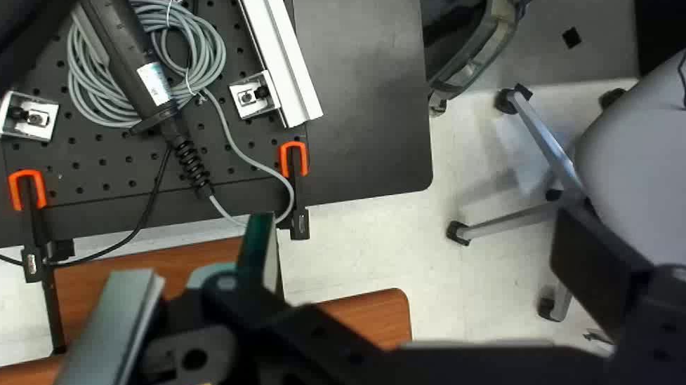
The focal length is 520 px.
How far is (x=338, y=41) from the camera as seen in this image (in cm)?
57.5

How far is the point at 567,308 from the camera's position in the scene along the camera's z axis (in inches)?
56.11

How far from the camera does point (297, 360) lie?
0.284 feet

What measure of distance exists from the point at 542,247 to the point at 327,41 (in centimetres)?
113.7

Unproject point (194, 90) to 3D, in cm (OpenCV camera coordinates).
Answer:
(-15.0, -10.3, 51.5)

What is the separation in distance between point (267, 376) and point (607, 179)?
0.946 metres

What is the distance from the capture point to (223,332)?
103 mm

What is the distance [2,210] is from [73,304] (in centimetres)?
68.6

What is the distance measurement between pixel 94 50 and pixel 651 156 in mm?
901

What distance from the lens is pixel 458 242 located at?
138.7 cm

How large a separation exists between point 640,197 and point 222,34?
2.561 feet

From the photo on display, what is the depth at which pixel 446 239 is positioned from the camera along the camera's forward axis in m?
1.408

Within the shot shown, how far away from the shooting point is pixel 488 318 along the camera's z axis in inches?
57.68

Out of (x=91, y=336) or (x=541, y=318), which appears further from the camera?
(x=541, y=318)

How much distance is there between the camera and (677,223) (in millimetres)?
950

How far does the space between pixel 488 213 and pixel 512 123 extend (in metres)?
0.260

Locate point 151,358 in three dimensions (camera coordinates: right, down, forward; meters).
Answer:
(-0.037, 0.032, 0.099)

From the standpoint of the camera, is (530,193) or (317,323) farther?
(530,193)

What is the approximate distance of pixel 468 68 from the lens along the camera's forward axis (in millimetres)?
1153

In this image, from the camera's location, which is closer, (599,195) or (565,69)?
(599,195)

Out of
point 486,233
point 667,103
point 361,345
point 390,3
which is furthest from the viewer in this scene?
point 486,233

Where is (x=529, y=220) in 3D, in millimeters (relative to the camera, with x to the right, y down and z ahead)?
(468, 70, 1310)

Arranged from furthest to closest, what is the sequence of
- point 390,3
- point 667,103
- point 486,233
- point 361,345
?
point 486,233, point 667,103, point 390,3, point 361,345
